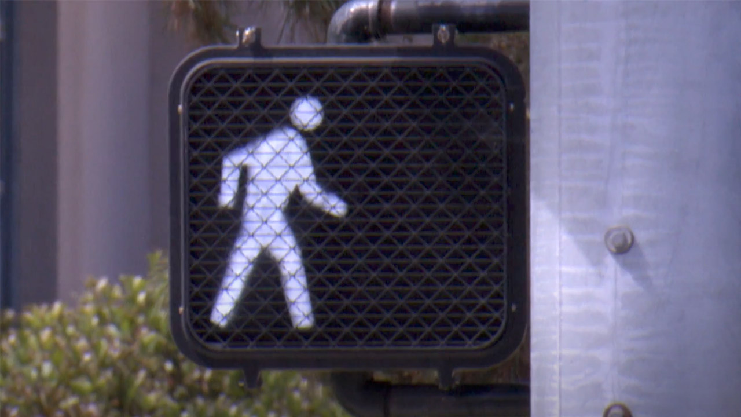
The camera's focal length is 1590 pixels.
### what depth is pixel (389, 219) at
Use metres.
About 1.93 m

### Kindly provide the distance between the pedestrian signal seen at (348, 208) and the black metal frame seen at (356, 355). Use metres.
About 0.18 m

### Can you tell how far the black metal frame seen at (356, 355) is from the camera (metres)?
About 1.94 m

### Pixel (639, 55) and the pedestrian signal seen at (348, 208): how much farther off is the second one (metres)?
About 0.27 m

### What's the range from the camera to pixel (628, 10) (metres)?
About 1.67 m

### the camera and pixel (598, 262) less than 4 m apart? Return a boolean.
True

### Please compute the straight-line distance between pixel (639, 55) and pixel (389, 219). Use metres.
About 0.41 m

